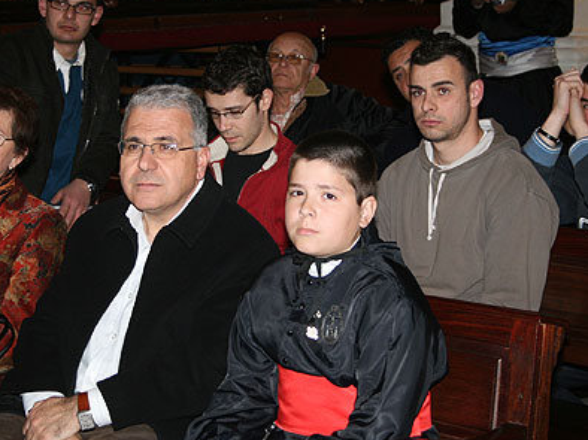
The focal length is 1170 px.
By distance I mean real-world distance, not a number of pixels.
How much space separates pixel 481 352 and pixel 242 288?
2.27ft

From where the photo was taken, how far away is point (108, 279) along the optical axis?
3452 mm

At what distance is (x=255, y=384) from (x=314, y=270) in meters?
0.33

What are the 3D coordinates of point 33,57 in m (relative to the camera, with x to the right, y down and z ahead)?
(-1.08, -0.68, 4.85)

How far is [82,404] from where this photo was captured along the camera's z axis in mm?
3247

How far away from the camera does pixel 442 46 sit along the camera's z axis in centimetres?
392

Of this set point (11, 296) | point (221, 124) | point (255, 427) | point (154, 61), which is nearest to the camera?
point (255, 427)

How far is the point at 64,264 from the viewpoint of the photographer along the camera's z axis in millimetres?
3544

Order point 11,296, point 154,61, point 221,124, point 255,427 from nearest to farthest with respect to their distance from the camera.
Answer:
point 255,427 → point 11,296 → point 221,124 → point 154,61

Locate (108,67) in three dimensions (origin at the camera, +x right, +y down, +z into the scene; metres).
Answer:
(-0.82, -0.67, 5.12)

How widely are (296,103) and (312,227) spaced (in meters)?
2.67

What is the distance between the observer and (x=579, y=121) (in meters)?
4.26

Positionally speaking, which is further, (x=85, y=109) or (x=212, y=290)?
(x=85, y=109)

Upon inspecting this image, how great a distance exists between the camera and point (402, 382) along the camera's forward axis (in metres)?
2.80

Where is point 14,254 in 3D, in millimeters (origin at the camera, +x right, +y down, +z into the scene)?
(-878, 108, 3671)

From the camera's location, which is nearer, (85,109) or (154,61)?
(85,109)

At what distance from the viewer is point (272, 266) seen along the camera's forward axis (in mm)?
3099

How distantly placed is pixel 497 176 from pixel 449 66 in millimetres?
406

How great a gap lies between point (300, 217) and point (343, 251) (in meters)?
0.14

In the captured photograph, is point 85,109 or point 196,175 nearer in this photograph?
point 196,175

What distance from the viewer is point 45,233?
3.71 metres

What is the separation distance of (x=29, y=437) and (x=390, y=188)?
1505mm

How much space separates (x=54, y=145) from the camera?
497 centimetres
